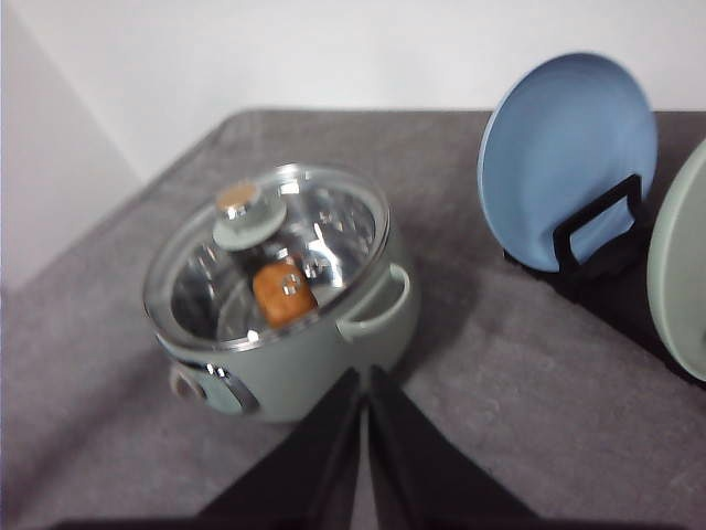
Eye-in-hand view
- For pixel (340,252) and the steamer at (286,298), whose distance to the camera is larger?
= pixel (340,252)
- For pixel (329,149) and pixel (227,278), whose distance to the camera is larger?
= pixel (329,149)
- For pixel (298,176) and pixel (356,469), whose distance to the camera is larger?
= pixel (298,176)
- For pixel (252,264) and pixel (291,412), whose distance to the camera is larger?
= pixel (252,264)
